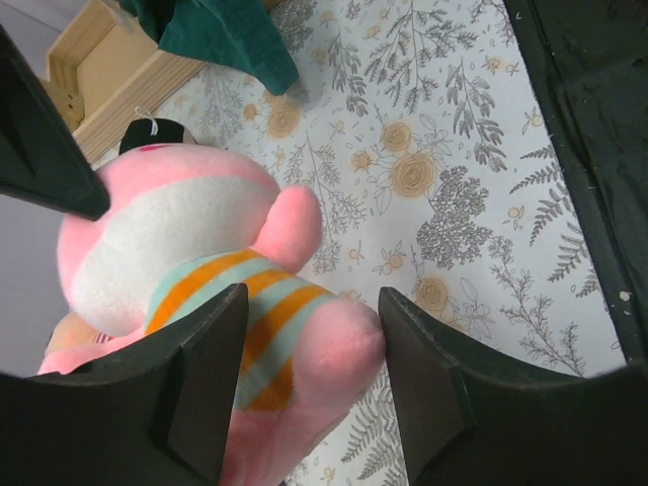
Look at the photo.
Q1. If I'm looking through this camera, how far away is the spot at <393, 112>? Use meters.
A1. 0.371 m

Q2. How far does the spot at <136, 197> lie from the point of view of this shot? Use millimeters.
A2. 180 mm

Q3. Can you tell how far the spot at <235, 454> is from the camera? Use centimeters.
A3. 13.1 cm

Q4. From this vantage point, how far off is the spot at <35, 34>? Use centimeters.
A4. 73.2 cm

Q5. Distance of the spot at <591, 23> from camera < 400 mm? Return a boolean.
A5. True

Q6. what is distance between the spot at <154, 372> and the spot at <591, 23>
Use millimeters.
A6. 376 mm

